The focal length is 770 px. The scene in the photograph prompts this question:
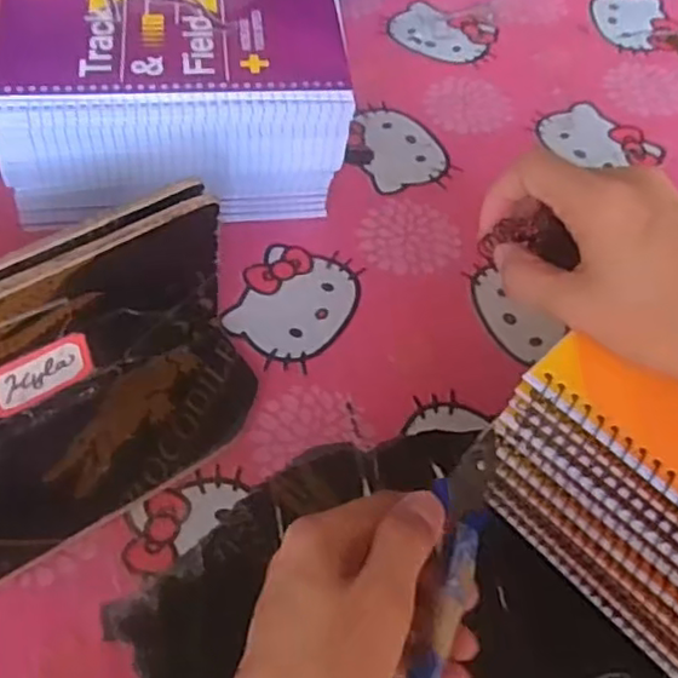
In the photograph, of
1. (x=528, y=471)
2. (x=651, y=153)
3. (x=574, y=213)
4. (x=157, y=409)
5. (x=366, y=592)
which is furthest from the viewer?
(x=651, y=153)

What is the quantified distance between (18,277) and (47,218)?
0.146 meters

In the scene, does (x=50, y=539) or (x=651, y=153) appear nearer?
(x=50, y=539)

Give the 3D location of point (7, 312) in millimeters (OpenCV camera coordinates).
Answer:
(-146, -11, 328)

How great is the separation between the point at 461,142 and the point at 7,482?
389 mm

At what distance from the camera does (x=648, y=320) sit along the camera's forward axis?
324mm

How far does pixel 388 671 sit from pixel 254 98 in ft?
0.941

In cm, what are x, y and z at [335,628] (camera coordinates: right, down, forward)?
(-0.2, 10.6, 29.4)

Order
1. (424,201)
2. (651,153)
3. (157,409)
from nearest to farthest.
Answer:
(157,409)
(424,201)
(651,153)

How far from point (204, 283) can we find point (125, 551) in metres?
0.143

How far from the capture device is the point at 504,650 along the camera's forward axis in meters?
0.395

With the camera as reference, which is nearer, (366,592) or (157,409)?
(366,592)

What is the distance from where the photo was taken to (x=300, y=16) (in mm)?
450

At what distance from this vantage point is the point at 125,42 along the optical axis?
42.1 centimetres

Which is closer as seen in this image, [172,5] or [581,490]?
[581,490]

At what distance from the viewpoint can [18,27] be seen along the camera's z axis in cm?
41.7

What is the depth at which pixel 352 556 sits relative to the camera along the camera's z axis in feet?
1.027

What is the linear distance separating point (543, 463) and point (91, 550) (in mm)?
223

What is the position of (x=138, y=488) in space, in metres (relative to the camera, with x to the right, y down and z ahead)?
(-0.105, 0.078, 0.400)

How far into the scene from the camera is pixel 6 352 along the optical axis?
0.348 m

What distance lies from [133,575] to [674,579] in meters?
0.246

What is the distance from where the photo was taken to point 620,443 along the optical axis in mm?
326

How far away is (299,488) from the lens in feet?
1.378
